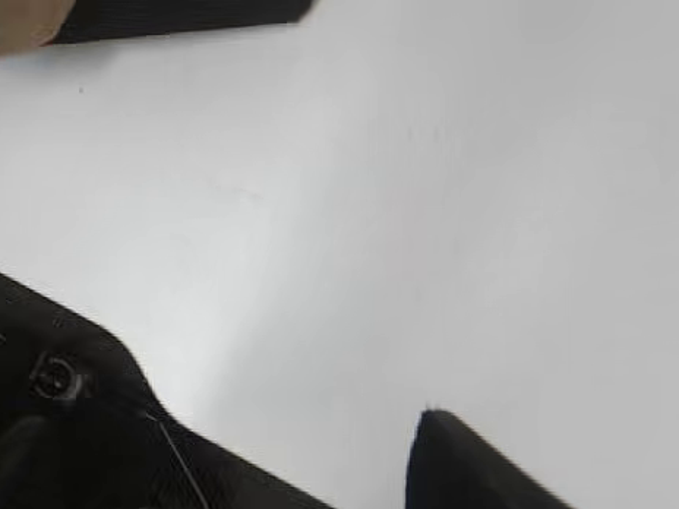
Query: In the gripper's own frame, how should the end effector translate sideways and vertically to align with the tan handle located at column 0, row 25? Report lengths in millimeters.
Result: 93 mm left; 62 mm up
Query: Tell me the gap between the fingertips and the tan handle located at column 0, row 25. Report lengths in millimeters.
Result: 253 mm
